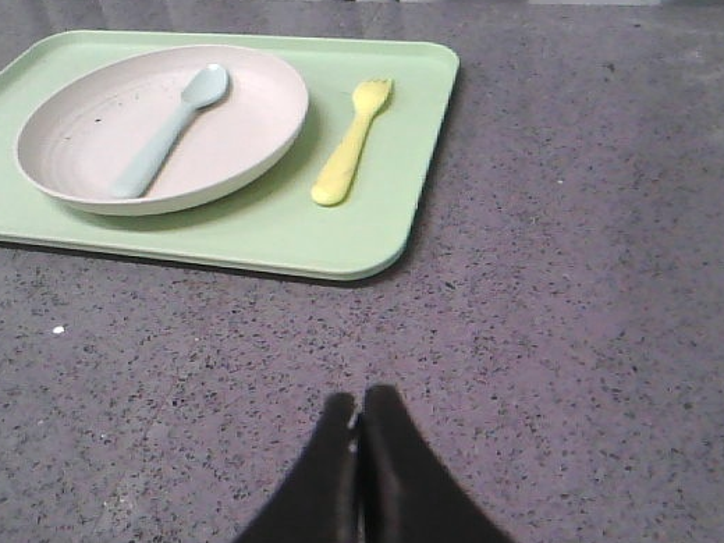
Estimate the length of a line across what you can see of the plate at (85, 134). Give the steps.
Actual span ~ 19.3 cm
Edges: (17, 160), (308, 102)
Span in the image = sqrt((308 - 17)**2 + (160 - 102)**2) = 297 px
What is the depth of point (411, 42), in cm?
55.3
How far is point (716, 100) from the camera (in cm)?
47.9
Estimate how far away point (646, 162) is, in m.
0.435
